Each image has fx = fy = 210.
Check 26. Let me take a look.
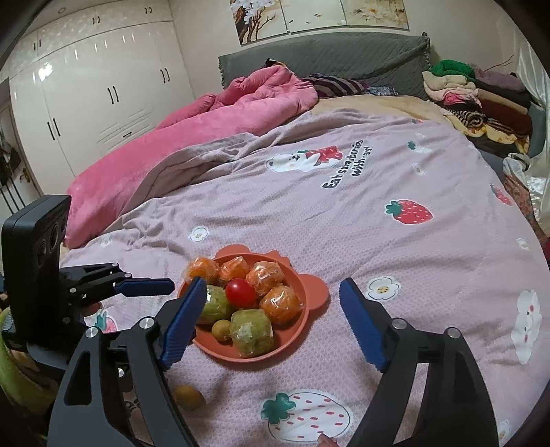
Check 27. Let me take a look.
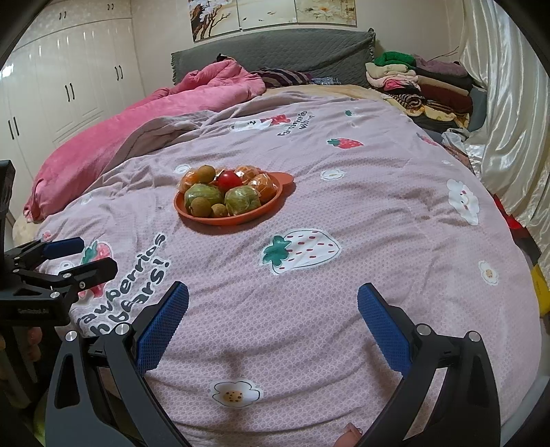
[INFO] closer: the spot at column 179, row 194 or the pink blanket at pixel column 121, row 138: The spot at column 179, row 194.
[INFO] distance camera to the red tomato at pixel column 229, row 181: 26 cm.
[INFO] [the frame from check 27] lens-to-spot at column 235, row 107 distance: 61 cm.
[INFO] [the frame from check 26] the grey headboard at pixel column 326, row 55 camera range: 137 cm.
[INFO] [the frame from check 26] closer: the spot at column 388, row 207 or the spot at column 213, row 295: The spot at column 213, row 295.
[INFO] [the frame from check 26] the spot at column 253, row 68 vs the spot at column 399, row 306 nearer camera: The spot at column 399, row 306.
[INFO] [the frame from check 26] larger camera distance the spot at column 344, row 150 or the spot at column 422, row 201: The spot at column 344, row 150.
